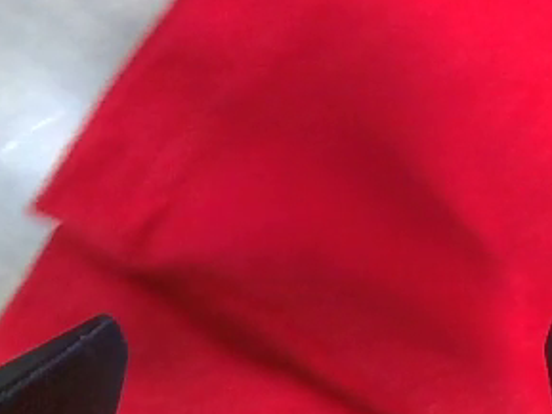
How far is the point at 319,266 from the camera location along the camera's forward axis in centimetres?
16.3

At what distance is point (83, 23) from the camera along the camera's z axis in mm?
156

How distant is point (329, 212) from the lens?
0.160 meters

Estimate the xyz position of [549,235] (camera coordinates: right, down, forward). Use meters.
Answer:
(0.061, 0.006, 0.160)

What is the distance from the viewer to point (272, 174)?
0.159m

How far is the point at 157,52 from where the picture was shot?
0.156 meters

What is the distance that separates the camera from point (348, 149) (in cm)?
15.7

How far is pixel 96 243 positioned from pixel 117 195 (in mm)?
12

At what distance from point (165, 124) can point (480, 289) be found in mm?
77

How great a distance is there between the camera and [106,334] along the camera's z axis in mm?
145

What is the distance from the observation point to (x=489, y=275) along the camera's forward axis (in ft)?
0.533

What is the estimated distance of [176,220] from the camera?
163 millimetres

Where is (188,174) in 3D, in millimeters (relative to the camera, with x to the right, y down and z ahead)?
(-18, -7, 161)

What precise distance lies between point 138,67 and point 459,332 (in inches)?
3.53

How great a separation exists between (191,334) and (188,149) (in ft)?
0.137

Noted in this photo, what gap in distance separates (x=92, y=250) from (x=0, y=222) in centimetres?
2.0

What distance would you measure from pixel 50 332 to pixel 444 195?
3.61 inches

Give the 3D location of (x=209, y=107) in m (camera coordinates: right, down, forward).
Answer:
(-0.013, -0.020, 0.158)
